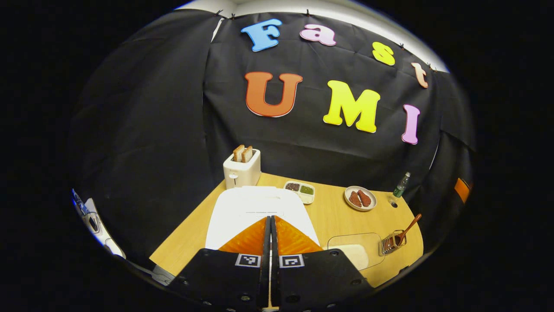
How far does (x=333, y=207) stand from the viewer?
525 mm

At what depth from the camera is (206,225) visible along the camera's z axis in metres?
0.382

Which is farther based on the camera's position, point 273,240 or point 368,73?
point 368,73

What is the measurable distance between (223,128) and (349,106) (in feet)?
2.394

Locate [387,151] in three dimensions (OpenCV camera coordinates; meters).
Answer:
(0.680, -0.040, 0.642)

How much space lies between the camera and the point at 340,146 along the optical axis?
70.0cm

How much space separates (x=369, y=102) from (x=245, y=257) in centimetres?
84.9

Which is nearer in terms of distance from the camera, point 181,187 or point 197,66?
point 197,66

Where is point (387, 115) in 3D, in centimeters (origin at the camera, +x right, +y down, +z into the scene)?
(64.3, -27.6, 56.9)

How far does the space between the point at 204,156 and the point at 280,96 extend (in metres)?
0.611

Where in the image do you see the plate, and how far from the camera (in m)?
(360, 198), 0.551 m

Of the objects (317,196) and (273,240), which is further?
(317,196)

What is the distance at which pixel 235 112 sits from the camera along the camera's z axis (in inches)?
28.42

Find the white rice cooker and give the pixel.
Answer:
(255, 208)

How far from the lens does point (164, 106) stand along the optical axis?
45.5 centimetres

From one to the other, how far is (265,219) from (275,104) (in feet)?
2.230

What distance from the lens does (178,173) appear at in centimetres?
63.5

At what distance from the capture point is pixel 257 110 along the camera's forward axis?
70.9cm

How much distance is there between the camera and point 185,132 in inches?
24.59
